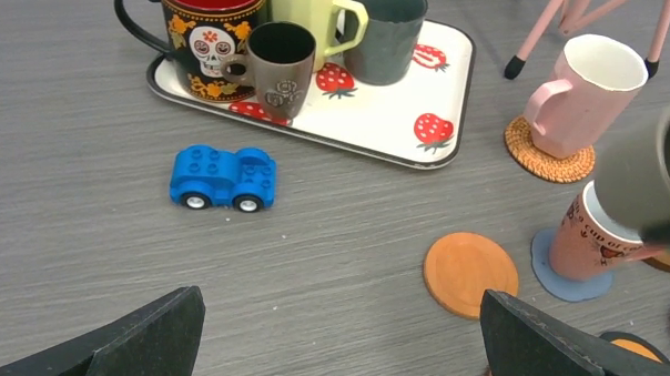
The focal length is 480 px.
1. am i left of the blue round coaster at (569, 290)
Yep
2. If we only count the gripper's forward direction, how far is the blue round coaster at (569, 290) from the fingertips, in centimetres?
Something like 17.2 centimetres.
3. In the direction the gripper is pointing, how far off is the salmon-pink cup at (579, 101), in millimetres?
Close to 317 millimetres.
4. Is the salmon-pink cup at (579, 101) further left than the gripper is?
Nope
